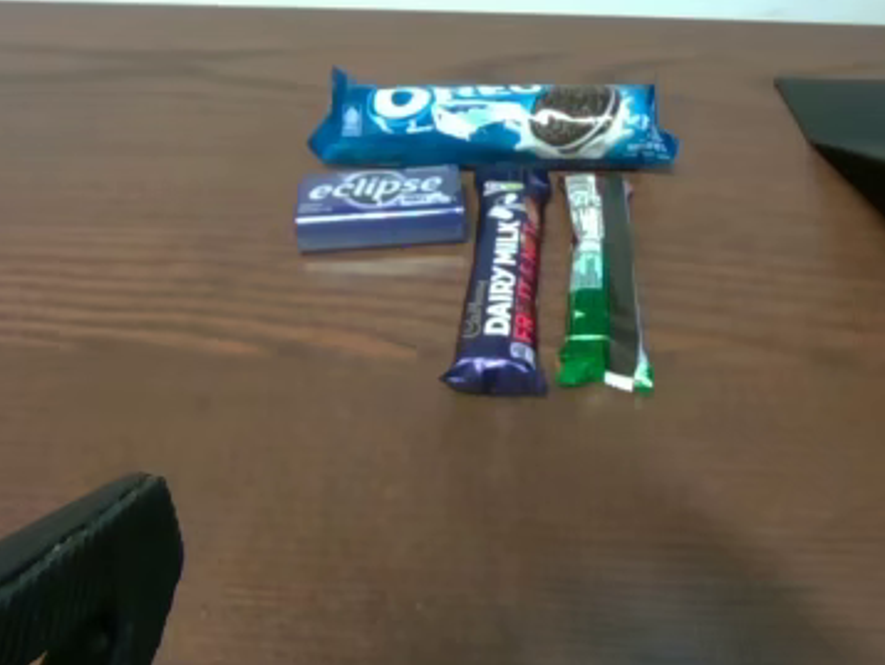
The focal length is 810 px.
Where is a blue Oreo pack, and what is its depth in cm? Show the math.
Position in the image: (576, 125)
Edges: (326, 117), (666, 133)
Size in the image = sqrt((666 - 326)^2 + (133 - 117)^2) = 340 px
Physical size ≈ 17.6 cm
Depth = focal length * physical size / size in the image = 810 * 17.6 / 340 = 41.9 cm
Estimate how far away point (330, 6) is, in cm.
63.1
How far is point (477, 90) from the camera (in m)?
0.42
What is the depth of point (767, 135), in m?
0.48
